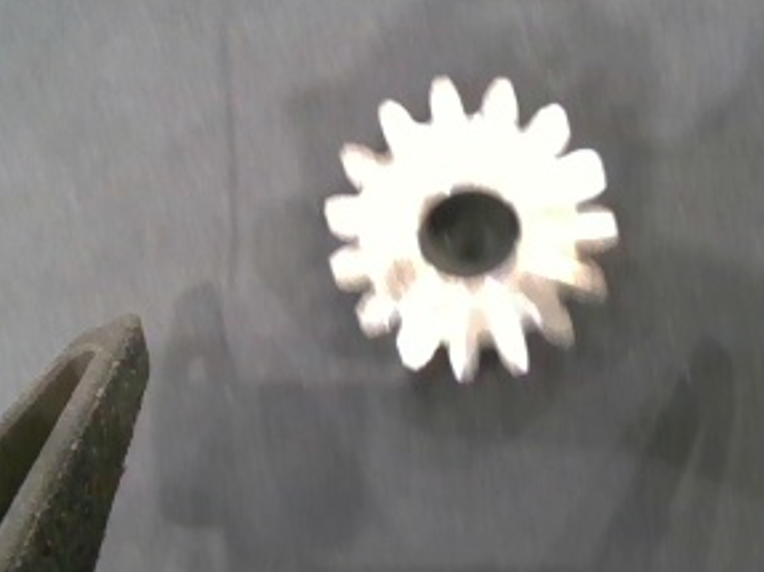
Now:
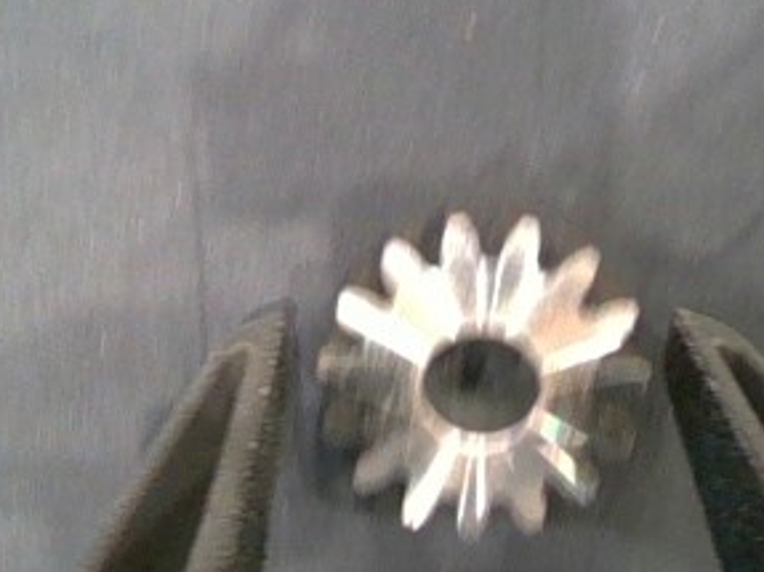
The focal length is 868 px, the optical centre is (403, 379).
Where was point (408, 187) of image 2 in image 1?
[413, 73]
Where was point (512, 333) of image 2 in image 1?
[498, 186]
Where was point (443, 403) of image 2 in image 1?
[433, 249]
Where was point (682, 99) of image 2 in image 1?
out of view
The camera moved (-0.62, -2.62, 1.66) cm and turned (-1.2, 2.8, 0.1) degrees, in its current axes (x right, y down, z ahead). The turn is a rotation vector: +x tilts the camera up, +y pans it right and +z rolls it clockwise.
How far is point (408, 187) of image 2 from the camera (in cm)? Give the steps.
Same point in image 1: (413, 73)
Lens distortion: small
Without the rotation = (413, 73) rotated by (1.2, -2.8, -0.1) degrees = (370, 52)
Parallax in y = 52 − 187 = -135 px
Pixels from centre = 52 − 379 = -327 px
Depth = (focal length × move down − pixels from centre × move ahead) / parallax = (868 × (-2.62) − (-327) × 1.66) / (-135) = (-2274.16 − (-542.82)) / (-135) = -1731.34 / (-135) = 12.8 cm
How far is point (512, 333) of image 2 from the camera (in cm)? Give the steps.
Same point in image 1: (498, 186)
Lens distortion: small
Without the rotation = (498, 186) rotated by (1.2, -2.8, -0.1) degrees = (455, 168)
Parallax in y = 168 − 333 = -165 px
Pixels from centre = 168 − 379 = -211 px
Depth = (focal length × move down − pixels from centre × move ahead) / parallax = (868 × (-2.62) − (-211) × 1.66) / (-165) = (-2274.16 − (-350.26)) / (-165) = -1923.9 / (-165) = 11.7 cm
